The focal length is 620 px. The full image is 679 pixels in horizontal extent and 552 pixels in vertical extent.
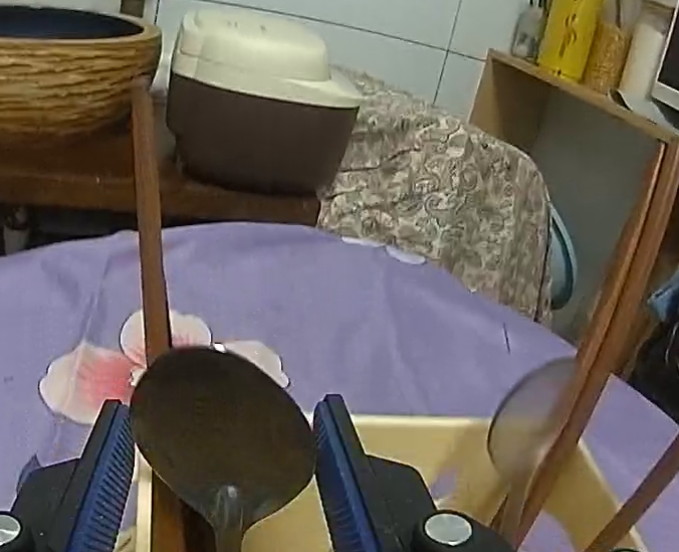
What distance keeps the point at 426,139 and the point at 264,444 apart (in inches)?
28.54

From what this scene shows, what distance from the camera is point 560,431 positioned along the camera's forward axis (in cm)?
18.7

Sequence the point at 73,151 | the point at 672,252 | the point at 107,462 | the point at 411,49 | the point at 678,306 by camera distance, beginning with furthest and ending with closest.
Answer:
the point at 411,49 → the point at 672,252 → the point at 678,306 → the point at 73,151 → the point at 107,462

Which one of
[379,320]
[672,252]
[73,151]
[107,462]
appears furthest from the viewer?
[672,252]

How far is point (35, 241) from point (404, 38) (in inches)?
31.25

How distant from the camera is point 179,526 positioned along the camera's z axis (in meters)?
0.13

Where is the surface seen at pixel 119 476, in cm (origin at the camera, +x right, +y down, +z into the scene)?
(-3.8, 3.6, 9.9)

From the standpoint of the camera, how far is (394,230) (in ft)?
2.57

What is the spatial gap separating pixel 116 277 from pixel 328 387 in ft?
0.60

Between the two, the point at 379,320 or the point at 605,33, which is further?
the point at 605,33

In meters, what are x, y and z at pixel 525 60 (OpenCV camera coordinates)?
(0.394, -0.428, 1.170)

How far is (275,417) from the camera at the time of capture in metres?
0.12

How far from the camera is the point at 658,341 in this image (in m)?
0.78

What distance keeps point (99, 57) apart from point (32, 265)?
325mm

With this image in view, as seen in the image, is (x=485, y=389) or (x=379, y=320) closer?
(x=485, y=389)

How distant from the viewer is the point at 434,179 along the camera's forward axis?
784mm

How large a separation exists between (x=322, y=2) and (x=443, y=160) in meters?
0.49

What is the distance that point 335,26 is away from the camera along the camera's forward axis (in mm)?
1112

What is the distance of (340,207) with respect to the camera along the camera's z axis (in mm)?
789

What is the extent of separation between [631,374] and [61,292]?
2.556 feet

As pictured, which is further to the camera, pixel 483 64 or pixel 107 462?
pixel 483 64

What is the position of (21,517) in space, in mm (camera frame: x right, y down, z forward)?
(-46, 37, 79)

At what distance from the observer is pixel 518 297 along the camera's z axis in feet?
3.08
